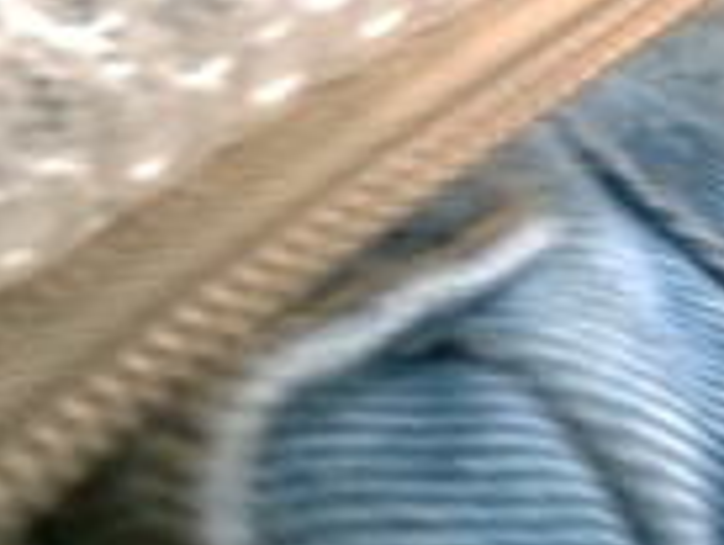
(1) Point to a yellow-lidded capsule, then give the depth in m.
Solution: There isn't a yellow-lidded capsule in this view.
(2) From this vantage point, how far off is the spot at x=589, y=214? Tell me briefly.
Solution: About 0.073 m from the camera.
(3) Can you see the zip? (yes/no)
Solution: yes
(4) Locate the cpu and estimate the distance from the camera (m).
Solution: This photo doesn't show any cpu.
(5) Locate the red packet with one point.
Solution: This photo doesn't show any red packet.
